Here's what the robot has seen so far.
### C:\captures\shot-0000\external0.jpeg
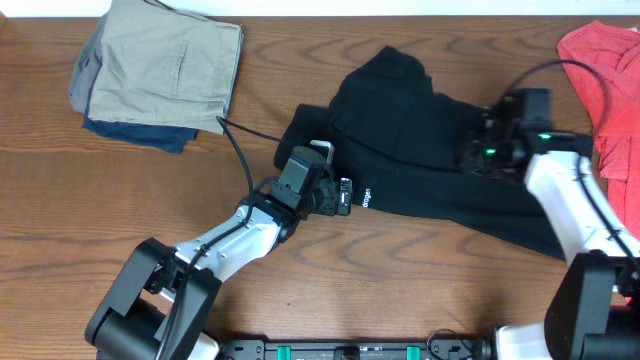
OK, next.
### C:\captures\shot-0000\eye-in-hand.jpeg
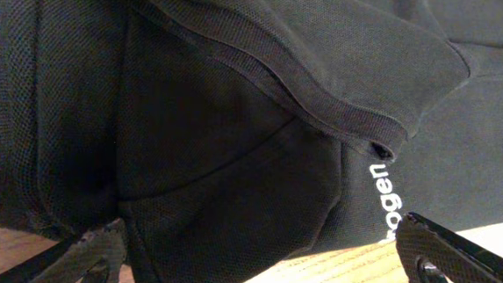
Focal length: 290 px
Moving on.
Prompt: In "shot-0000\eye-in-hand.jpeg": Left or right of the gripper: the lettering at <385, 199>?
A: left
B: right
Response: B: right

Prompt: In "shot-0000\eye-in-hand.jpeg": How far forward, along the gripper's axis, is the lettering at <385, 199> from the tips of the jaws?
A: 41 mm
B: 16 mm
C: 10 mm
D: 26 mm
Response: A: 41 mm

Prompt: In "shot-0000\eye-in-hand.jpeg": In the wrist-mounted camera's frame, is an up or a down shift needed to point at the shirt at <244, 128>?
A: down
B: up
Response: B: up

